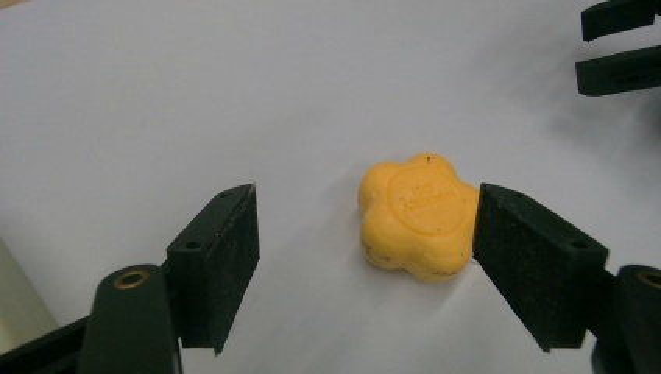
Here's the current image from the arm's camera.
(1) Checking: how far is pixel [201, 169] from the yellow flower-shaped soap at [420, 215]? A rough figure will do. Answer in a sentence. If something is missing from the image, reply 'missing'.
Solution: They're about 13 centimeters apart.
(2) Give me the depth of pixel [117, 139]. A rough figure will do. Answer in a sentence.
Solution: The camera is 21 centimeters from pixel [117, 139].
